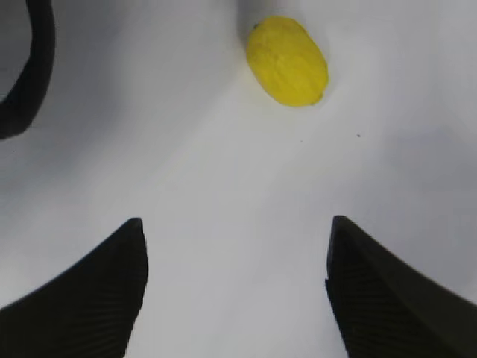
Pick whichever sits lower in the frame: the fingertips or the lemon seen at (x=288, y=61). the fingertips
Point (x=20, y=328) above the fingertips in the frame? no
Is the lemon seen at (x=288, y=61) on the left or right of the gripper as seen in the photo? right
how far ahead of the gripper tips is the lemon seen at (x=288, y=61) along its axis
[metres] 0.144
